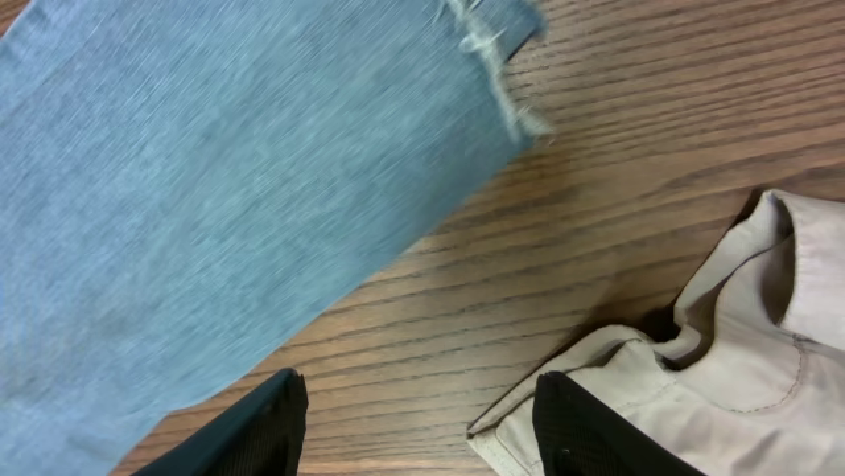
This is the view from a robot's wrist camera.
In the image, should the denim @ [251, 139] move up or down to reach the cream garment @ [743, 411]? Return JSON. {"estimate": "down"}
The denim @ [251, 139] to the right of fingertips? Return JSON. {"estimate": false}
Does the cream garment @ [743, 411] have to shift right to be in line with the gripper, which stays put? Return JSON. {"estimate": false}
